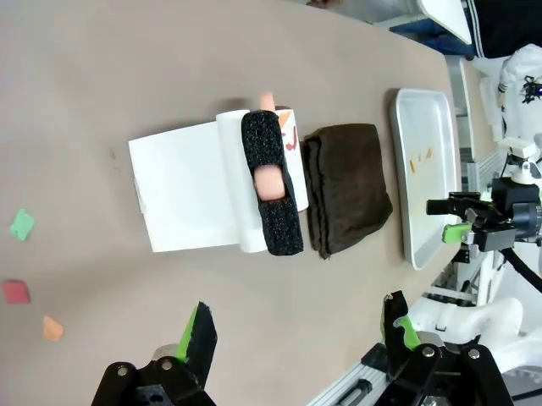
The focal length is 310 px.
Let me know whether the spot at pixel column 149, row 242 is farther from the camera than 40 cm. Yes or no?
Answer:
no
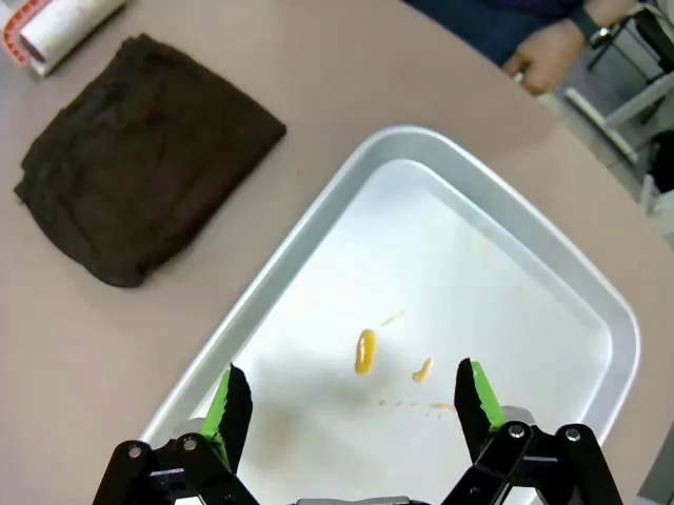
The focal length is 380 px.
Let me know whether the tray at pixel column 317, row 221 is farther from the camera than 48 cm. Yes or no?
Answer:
no
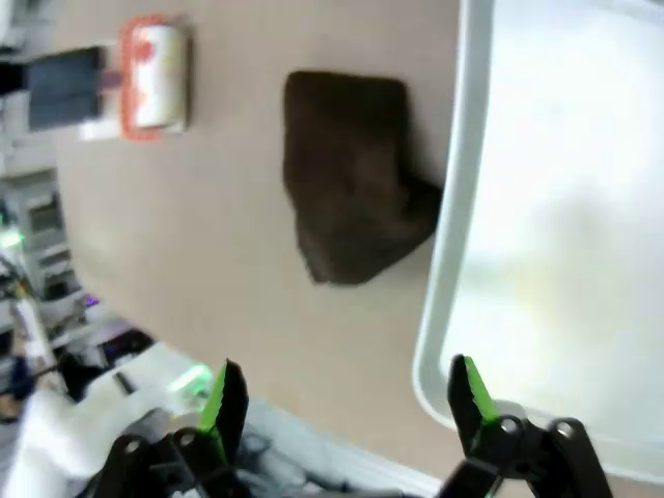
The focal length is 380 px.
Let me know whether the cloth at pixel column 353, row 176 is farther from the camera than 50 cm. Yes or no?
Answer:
no
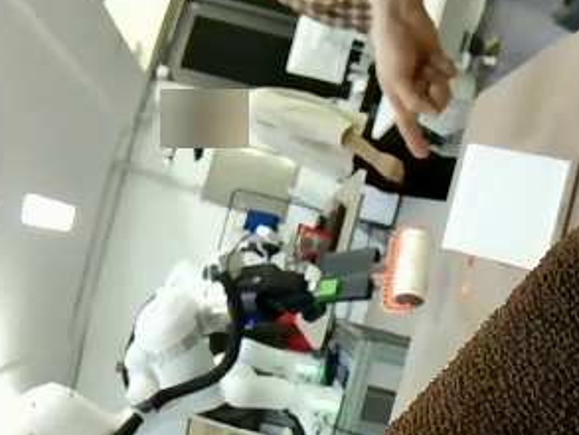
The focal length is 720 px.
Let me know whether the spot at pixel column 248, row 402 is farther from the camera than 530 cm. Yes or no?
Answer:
no
